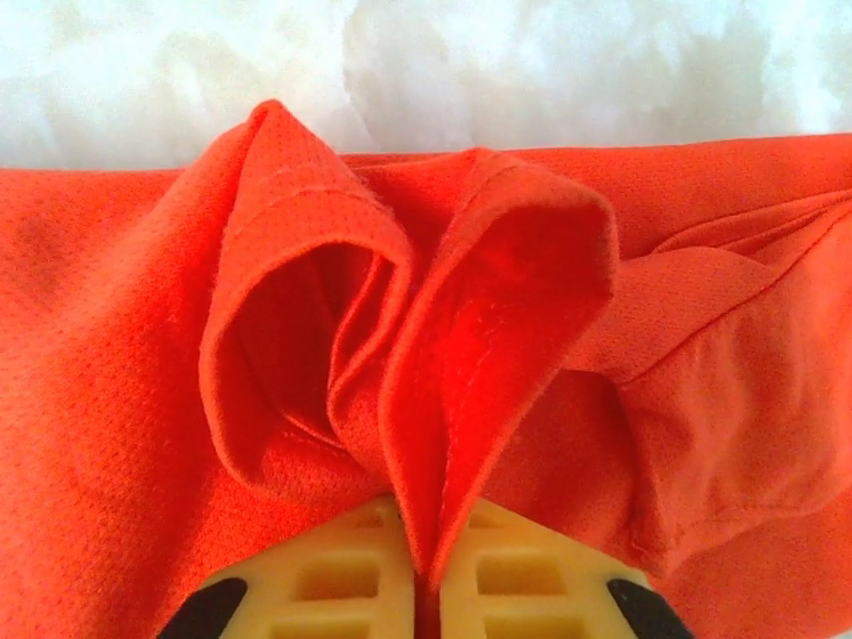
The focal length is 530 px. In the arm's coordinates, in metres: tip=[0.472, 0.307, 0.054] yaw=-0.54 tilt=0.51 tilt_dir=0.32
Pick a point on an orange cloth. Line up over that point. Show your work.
Orange cloth: pixel (626, 406)
Where the gripper would land: (387, 472)
Error right in the picture ≈ 0.063 m
Error up in the picture ≈ 0.011 m
Picture right, in the arm's axes = (cos(yaw), sin(yaw)) = (cos(-0.54), sin(-0.54)) = (0.858, -0.514)
Picture up, in the arm's axes = (-sin(yaw), cos(yaw)) = (0.514, 0.858)
Move = error right × picture right + error up × picture up = 0.063 × (0.858, -0.514) + 0.011 × (0.514, 0.858) = (0.060, -0.023) m
Target = tip + move = (0.472, 0.307) + (0.060, -0.023) = (0.532, 0.284) m
Distance to move = √(0.060² + (-0.023)²) = 0.064 m
Lined up before the move (within 0.02 m)? 0.064 ≥ 0.02, so no
